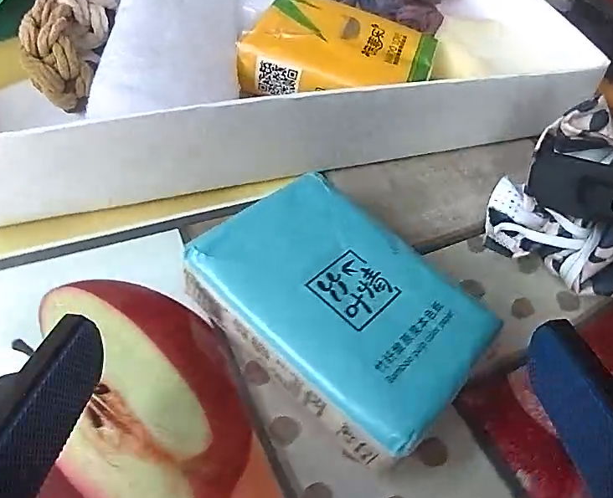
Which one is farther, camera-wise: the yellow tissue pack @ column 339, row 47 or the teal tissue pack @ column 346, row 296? The yellow tissue pack.
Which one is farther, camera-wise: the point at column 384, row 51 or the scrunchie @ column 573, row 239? The point at column 384, row 51.
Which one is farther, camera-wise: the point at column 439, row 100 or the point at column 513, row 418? The point at column 439, row 100.
